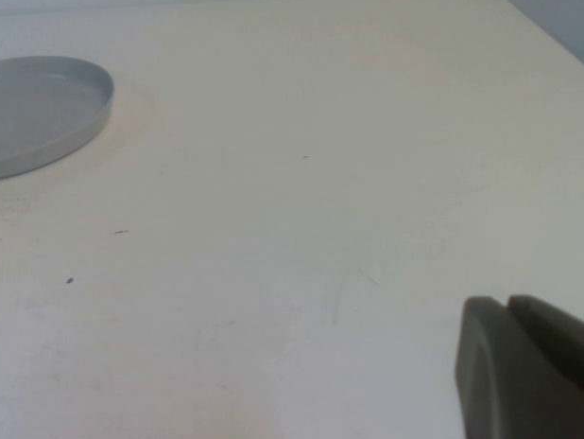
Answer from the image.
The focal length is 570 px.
**Please estimate how far the spot at (302, 240) lies from the spot at (226, 262). Measure in mm. A rough figure will do. Leave out the unit.**
51

**Which sits in front relative to the camera, the spot at (302, 240) or the spot at (304, 54)?**
spot at (302, 240)

**Guess how far the spot at (233, 103) is from the lens. Measure in mm. A rough figure will do. Leave out the unit.**
510

**Give me the range from the camera to the spot at (73, 273). Measure in mm. A rough figure will do. Leave out the unit.**
345

**I want the one farther from the camera, the spot at (176, 52) or the spot at (226, 262).**
spot at (176, 52)

**what is distance of the spot at (293, 187) to the camera
Measure in mm. A rough figure will do. Leave out the unit.**
410

